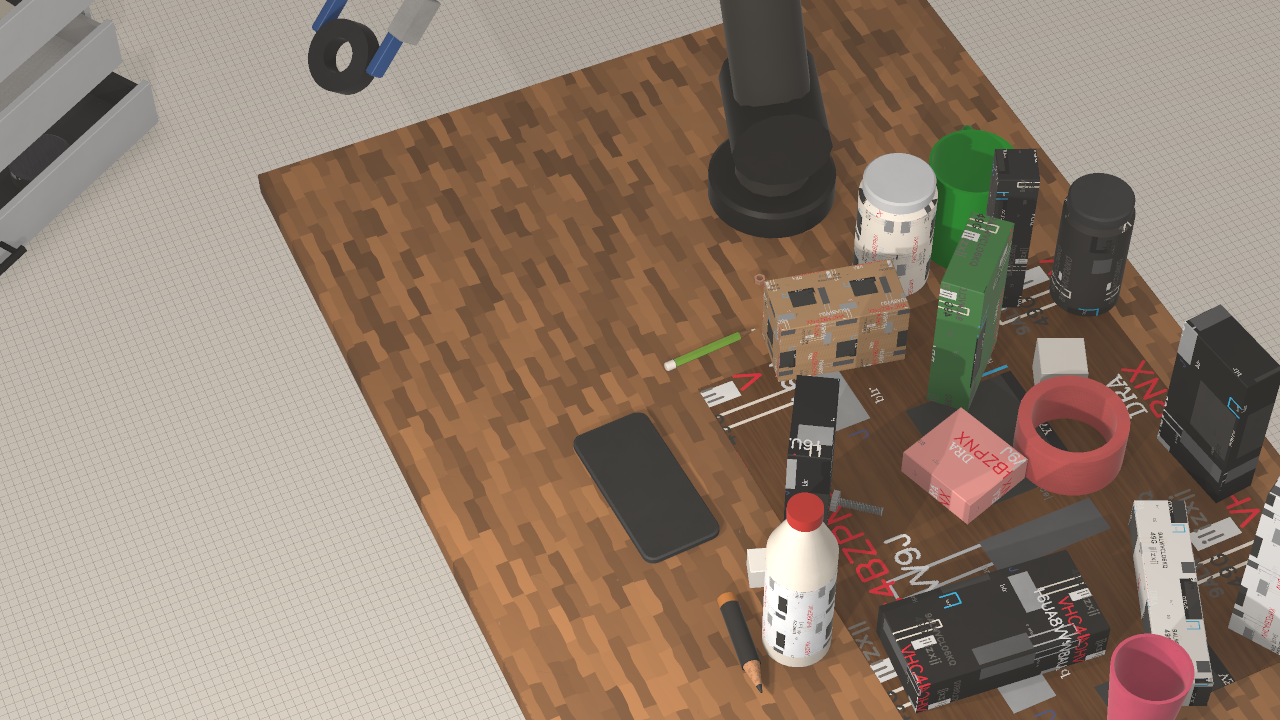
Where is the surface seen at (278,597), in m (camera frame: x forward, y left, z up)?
(3.047, 0.422, -0.277)

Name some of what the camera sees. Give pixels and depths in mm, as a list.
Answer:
- box [1016, 209]: 2367 mm

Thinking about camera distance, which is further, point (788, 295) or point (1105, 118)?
point (1105, 118)

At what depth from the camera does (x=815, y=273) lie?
240.4cm

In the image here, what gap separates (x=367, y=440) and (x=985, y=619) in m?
1.18

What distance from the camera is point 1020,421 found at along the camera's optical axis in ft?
7.63

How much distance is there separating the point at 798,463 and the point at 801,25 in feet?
1.47

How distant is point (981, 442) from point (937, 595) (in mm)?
181

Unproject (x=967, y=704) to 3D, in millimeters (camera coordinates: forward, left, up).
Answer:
(2196, -276, -290)

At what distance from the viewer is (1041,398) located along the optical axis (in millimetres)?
2349

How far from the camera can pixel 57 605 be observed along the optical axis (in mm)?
3042

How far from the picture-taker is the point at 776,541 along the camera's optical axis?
83.59 inches

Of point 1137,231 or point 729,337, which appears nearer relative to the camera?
point 729,337

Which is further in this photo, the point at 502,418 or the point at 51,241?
the point at 51,241

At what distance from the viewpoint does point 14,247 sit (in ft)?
11.05

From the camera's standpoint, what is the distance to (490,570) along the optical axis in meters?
2.29

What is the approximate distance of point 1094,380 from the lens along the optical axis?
2.35 metres

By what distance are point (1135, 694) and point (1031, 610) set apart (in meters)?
0.11
